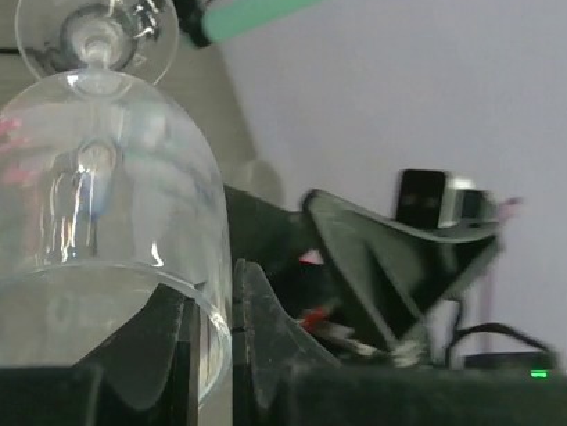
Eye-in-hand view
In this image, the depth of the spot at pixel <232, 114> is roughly 92.1 cm.
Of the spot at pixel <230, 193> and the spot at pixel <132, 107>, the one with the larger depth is the spot at pixel <230, 193>.
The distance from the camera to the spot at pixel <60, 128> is 13.1 cm.
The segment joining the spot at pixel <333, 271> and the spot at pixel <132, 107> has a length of 15.6 cm.
